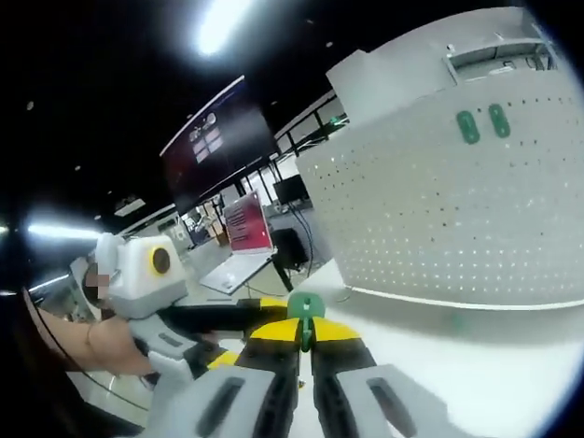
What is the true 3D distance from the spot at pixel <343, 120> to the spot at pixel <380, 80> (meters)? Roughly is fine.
around 1.45 meters

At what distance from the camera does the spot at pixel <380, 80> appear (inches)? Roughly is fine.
around 79 inches

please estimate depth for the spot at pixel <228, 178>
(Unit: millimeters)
around 697 millimeters

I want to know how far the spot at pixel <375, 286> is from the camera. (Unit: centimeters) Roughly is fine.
around 42 centimeters

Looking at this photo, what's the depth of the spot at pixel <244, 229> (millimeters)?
around 852 millimeters

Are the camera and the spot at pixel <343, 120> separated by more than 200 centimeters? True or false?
true

